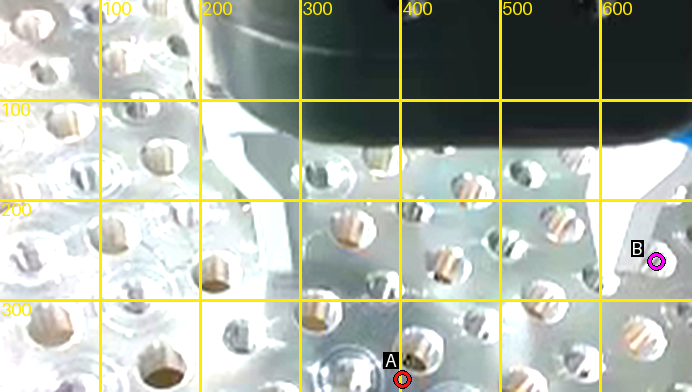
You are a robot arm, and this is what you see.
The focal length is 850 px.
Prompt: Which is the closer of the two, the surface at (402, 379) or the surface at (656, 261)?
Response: The surface at (402, 379)

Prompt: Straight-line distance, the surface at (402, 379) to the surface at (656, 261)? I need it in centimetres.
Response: 6.4 cm

